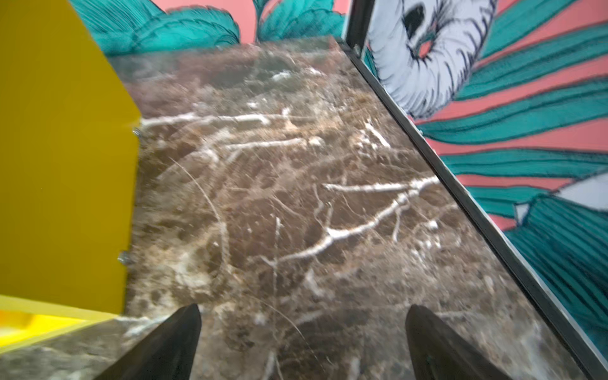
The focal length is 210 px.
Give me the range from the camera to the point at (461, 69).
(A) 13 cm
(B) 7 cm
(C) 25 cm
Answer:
(C)
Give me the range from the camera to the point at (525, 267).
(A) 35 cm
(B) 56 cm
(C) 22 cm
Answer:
(C)
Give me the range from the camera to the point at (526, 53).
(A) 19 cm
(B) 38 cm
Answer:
(A)
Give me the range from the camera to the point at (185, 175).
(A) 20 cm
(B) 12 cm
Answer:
(A)
